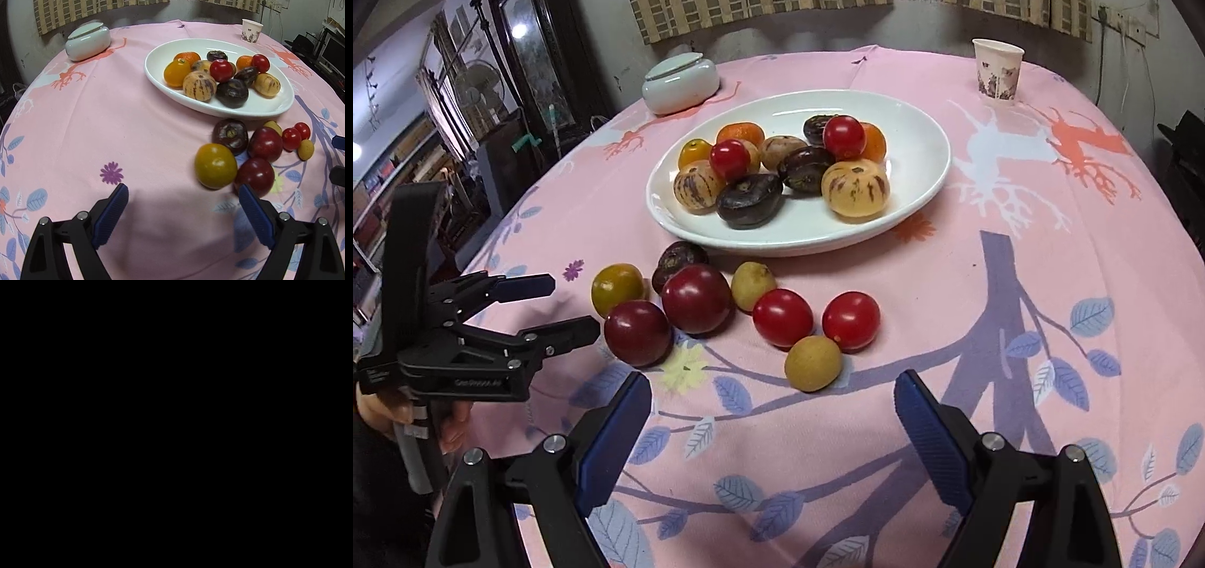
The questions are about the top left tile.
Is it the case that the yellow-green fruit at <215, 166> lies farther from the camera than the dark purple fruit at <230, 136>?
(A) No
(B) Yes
(A)

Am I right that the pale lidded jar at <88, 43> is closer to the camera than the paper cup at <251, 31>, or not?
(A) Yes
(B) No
(A)

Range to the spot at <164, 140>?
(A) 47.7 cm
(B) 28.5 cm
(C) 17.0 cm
(C)

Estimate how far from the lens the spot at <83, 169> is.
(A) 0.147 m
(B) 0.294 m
(A)

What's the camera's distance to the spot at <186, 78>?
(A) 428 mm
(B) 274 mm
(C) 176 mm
(C)

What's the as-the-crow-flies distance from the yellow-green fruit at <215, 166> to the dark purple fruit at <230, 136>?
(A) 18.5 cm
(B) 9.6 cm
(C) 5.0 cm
(C)

